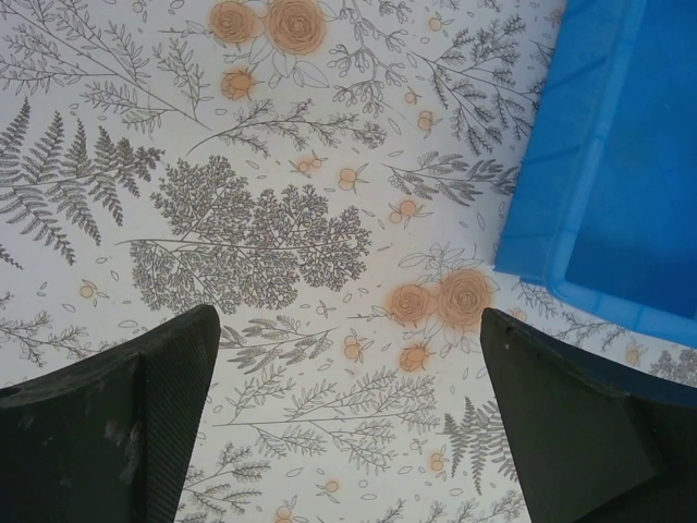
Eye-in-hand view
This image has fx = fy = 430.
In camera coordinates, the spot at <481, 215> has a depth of 310 mm.
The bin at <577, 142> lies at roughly 250 mm from the camera.
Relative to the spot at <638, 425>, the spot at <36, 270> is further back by 189 mm.
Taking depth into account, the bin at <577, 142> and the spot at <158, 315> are 280 mm apart.
